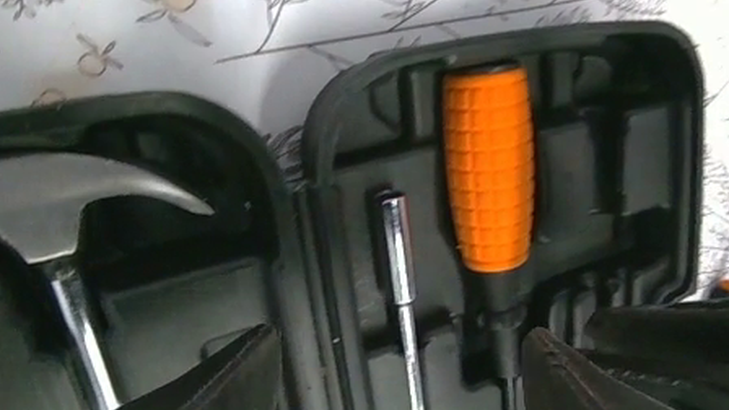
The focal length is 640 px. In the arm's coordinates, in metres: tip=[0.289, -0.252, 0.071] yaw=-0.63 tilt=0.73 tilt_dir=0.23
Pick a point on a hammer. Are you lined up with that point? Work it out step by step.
Hammer: pixel (28, 200)
Going straight down, the gripper lands at: (341, 293)
Error right in the image ≈ -0.070 m
Error up in the image ≈ 0.033 m
Image right, in the arm's axes = (cos(yaw), sin(yaw)) = (cos(-0.63), sin(-0.63)) = (0.808, -0.589)
Image up, in the arm's axes = (-sin(yaw), cos(yaw)) = (0.589, 0.808)
Move = error right × image right + error up × image up = -0.070 × (0.808, -0.589) + 0.033 × (0.589, 0.808) = (-0.037, 0.068) m
Target = tip + move = (0.289, -0.252) + (-0.037, 0.068) = (0.252, -0.184) m
Distance to move = √((-0.037)² + 0.068²) = 0.077 m
Lined up (within 0.02 m)? 0.077 ≥ 0.02, so no
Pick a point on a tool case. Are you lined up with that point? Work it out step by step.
Tool case: pixel (285, 257)
Going straight down, the gripper lands at: (341, 293)
Error right in the image ≈ -0.016 m
Error up in the image ≈ 0.013 m
Image right, in the arm's axes = (cos(yaw), sin(yaw)) = (cos(-0.63), sin(-0.63)) = (0.808, -0.589)
Image up, in the arm's axes = (-sin(yaw), cos(yaw)) = (0.589, 0.808)
Move = error right × image right + error up × image up = -0.016 × (0.808, -0.589) + 0.013 × (0.589, 0.808) = (-0.005, 0.020) m
Target = tip + move = (0.289, -0.252) + (-0.005, 0.020) = (0.284, -0.232) m
Distance to move = √((-0.005)² + 0.020²) = 0.021 m
Lined up (within 0.02 m)? 0.021 ≥ 0.02, so no
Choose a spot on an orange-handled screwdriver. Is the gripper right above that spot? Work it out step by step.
Orange-handled screwdriver: pixel (487, 124)
Going straight down, the gripper lands at: (341, 293)
Error right in the image ≈ 0.048 m
Error up in the image ≈ 0.043 m
Image right, in the arm's axes = (cos(yaw), sin(yaw)) = (cos(-0.63), sin(-0.63)) = (0.808, -0.589)
Image up, in the arm's axes = (-sin(yaw), cos(yaw)) = (0.589, 0.808)
Move = error right × image right + error up × image up = 0.048 × (0.808, -0.589) + 0.043 × (0.589, 0.808) = (0.064, 0.006) m
Target = tip + move = (0.289, -0.252) + (0.064, 0.006) = (0.353, -0.246) m
Distance to move = √(0.064² + 0.006²) = 0.064 m
Lined up (within 0.02 m)? 0.064 ≥ 0.02, so no
